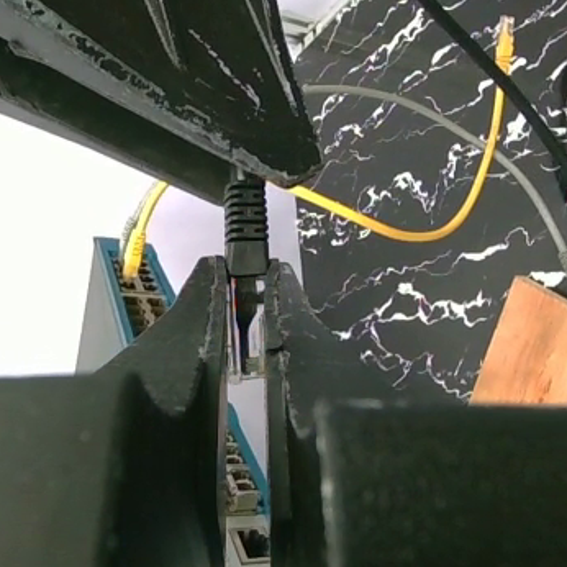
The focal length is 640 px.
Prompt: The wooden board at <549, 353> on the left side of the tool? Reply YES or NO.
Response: NO.

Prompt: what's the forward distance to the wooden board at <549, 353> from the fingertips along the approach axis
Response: 12.9cm along the approach axis.

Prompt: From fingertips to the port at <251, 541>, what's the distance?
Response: roughly 12.2cm

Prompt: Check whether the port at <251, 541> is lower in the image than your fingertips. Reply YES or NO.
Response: YES.

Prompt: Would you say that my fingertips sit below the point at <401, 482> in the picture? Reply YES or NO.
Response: NO.

